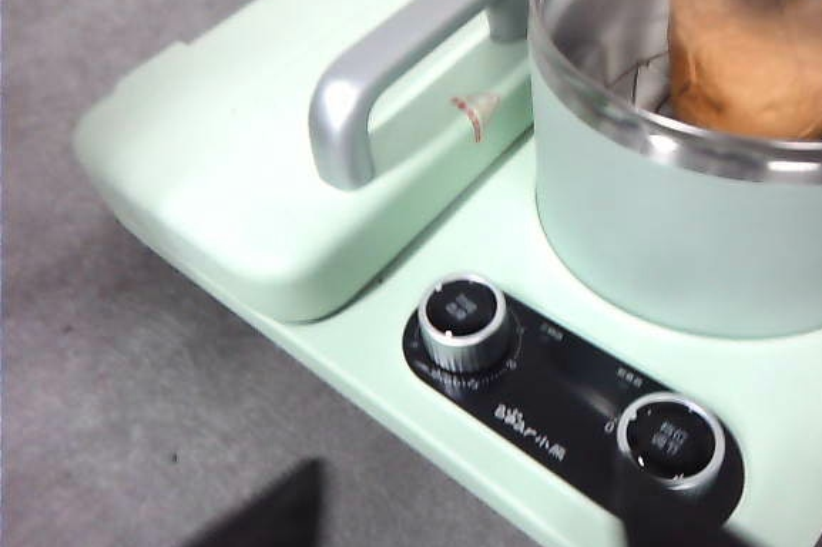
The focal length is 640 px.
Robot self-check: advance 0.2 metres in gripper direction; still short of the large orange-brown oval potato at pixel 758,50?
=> Nope.
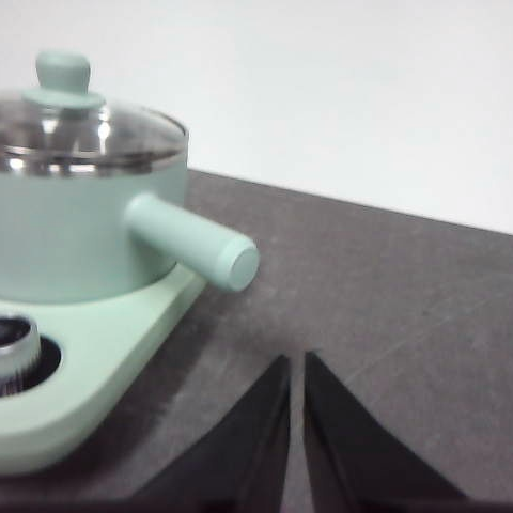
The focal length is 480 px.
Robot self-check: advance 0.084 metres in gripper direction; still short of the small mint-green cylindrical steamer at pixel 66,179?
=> Yep.
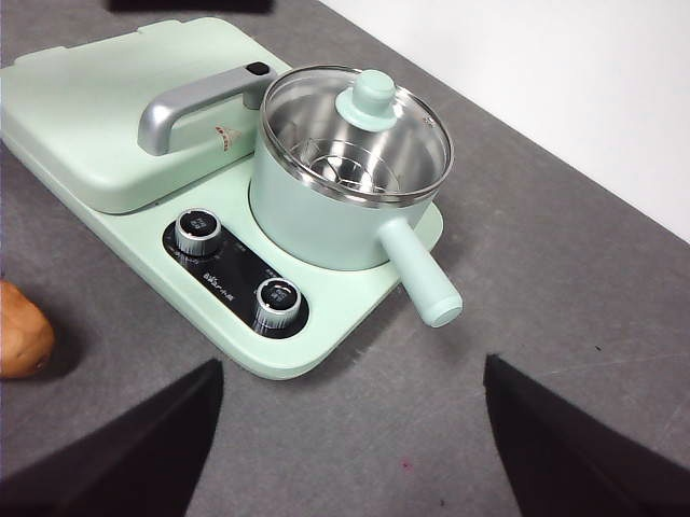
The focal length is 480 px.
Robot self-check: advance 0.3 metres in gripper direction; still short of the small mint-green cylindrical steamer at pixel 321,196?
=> Nope.
